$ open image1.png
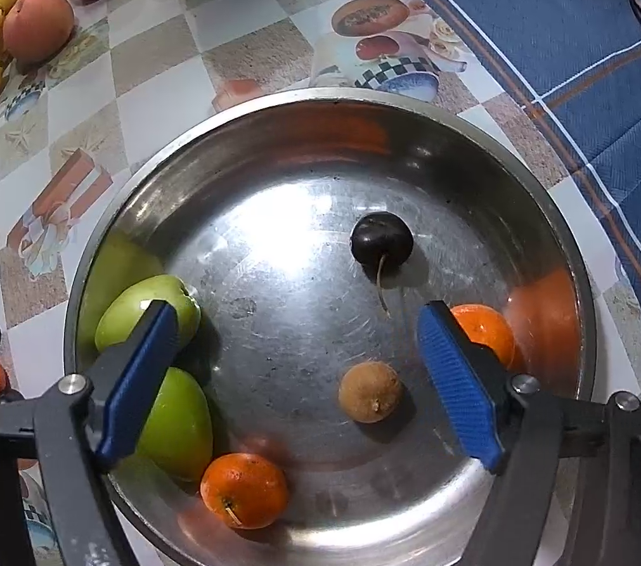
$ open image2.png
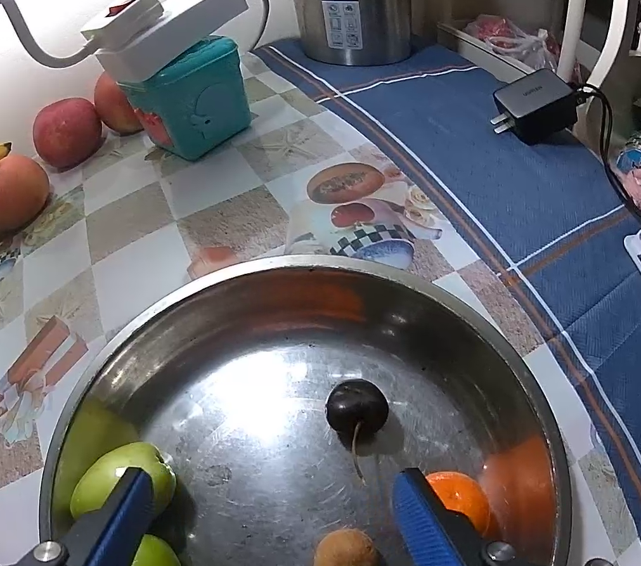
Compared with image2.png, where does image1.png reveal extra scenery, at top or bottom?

Bottom

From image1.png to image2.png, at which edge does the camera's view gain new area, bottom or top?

Top

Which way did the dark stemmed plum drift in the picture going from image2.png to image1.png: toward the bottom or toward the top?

Toward the top

